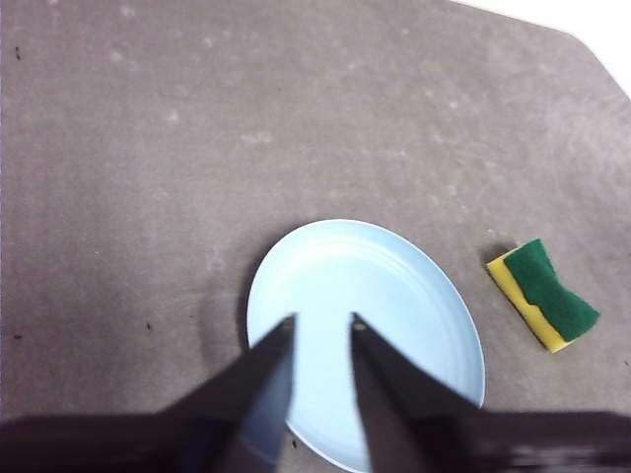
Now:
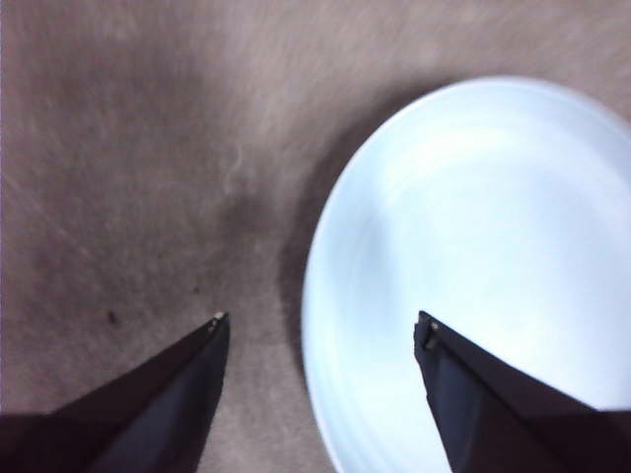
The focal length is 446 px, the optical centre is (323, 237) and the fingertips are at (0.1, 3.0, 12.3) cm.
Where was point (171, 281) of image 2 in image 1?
[179, 310]
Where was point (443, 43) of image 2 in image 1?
[319, 207]
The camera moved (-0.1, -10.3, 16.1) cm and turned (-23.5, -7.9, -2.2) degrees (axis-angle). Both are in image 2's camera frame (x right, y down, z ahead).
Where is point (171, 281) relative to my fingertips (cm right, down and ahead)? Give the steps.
Match in image 1: (179, 310)
Lens distortion: small
Without the rotation = (179, 310) rotated by (23.5, 7.9, 2.2) degrees = (244, 120)
Disparity in y = 120 - 281 = -161 px
Pixels from centre = 120 - 237 = -117 px
Depth = (focal length * move down - pixels from centre * move ahead) / disparity = (446 * (-10.3) - (-117) * 16.1) / (-161) = (-4593.8 - (-1883.7)) / (-161) = -2710.1 / (-161) = 16.8 cm
Right of the camera = (x - centre x) * depth / focal length = (171 - 323) * 16.8 / 446 = -5.7 cm
Down from the camera = (y - centre y) * depth / focal length = (281 - 237) * 16.8 / 446 = 1.7 cm
From the fingertips = (right, down, depth) - fingertips = (-5.7, 1.7, 16.8) - (0.1, 3.0, 12.3) = (-5.8, -1.3, 4.5) cm
Between the fingers? no
